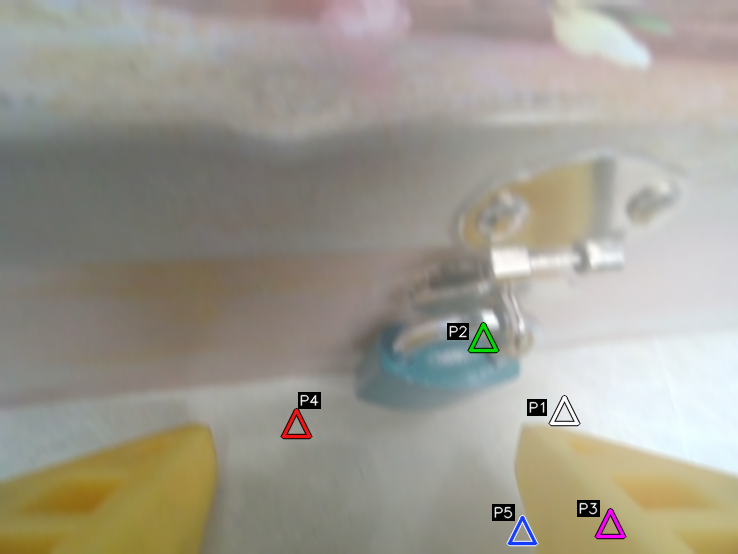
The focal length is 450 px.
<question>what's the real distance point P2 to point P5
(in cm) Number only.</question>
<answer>5.7</answer>
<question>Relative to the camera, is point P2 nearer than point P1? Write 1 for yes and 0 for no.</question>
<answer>1</answer>
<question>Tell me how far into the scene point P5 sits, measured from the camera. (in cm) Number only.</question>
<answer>9.9</answer>
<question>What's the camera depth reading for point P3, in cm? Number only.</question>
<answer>6.1</answer>
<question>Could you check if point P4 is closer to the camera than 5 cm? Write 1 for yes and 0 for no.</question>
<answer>0</answer>
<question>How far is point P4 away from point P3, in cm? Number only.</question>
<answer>6.5</answer>
